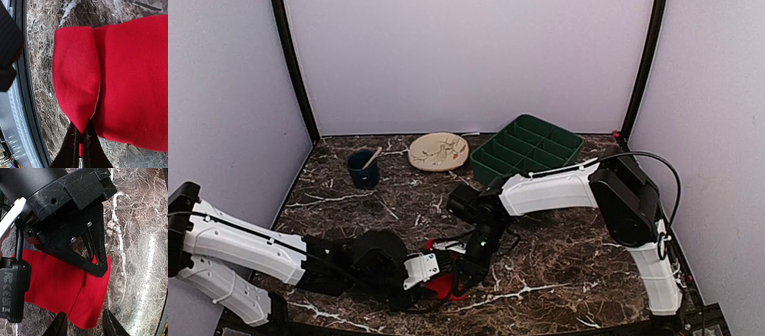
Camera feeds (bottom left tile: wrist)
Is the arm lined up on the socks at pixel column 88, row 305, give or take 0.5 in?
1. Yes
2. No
2

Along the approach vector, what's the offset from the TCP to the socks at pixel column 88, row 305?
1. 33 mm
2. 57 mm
1

